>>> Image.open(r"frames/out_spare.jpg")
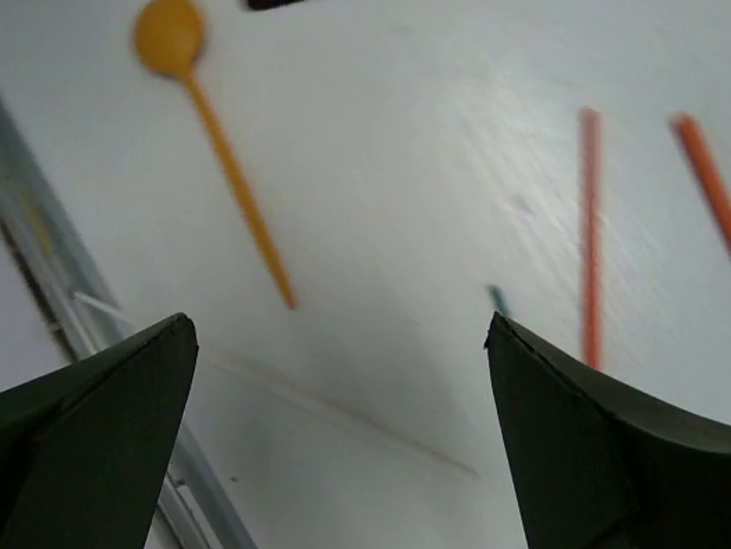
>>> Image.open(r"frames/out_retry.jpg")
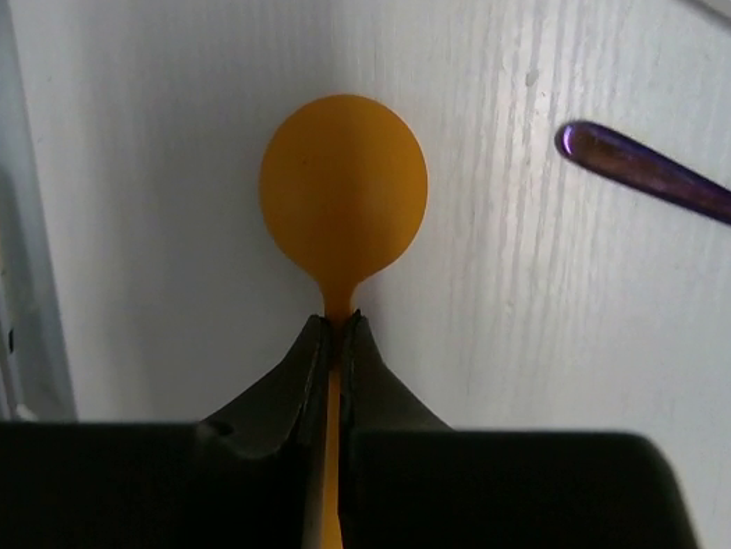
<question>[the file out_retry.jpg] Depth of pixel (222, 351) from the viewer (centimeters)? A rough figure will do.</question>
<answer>Pixel (222, 351) sits 16 centimeters from the camera.</answer>
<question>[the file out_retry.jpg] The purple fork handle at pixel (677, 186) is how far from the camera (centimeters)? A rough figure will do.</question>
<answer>Relative to the camera, the purple fork handle at pixel (677, 186) sits at a depth of 14 centimeters.</answer>
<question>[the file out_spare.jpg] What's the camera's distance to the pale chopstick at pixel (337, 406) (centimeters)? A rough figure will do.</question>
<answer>The pale chopstick at pixel (337, 406) is at a depth of 28 centimeters.</answer>
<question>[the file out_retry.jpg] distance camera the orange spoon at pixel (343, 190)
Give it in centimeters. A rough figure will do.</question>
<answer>As far as I can tell, the orange spoon at pixel (343, 190) is 13 centimeters from the camera.</answer>
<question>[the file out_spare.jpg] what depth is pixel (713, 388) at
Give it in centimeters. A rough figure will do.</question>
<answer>Pixel (713, 388) is at a depth of 26 centimeters.</answer>
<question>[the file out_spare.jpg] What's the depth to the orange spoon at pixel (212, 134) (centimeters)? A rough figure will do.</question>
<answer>Seen from the camera, the orange spoon at pixel (212, 134) lies at a depth of 28 centimeters.</answer>
